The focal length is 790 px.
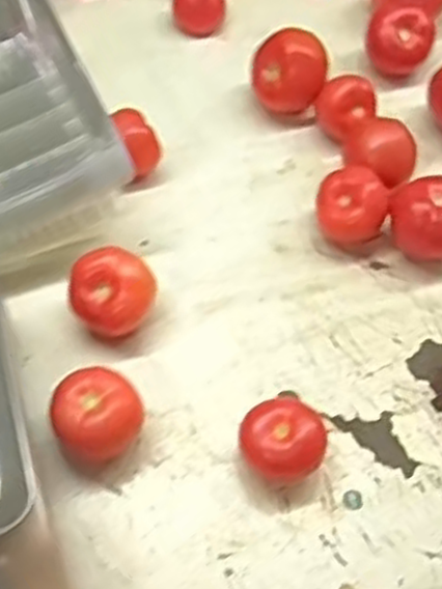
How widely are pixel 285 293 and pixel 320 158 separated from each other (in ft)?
0.567

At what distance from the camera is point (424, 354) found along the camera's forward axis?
0.700 metres

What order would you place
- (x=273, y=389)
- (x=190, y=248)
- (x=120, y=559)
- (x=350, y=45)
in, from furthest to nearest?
(x=350, y=45) → (x=190, y=248) → (x=273, y=389) → (x=120, y=559)

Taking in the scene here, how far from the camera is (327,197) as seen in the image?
75.4 cm

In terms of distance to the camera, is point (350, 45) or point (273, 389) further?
point (350, 45)

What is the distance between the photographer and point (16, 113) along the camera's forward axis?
0.820 m

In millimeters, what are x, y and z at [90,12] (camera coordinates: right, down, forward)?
(-154, -330, 976)

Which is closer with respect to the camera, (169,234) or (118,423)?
(118,423)

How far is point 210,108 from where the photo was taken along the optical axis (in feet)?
2.888

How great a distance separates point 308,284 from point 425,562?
27.5cm

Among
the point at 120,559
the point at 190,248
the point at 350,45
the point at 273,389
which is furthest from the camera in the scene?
the point at 350,45

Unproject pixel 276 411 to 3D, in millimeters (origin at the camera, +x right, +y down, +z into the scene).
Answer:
(43, 91, 609)

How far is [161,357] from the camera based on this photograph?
0.698 m

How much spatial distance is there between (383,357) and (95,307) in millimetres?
255

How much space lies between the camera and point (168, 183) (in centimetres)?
82.1

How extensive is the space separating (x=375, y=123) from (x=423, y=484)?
0.356 metres

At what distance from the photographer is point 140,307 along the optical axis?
68.3 centimetres

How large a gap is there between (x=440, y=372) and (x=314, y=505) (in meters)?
0.165

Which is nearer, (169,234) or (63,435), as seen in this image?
(63,435)

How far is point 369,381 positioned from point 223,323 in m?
0.140

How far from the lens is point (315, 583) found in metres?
0.580

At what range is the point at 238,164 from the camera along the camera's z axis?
841 mm

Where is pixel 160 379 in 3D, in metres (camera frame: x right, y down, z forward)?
(-0.053, 0.074, 0.685)
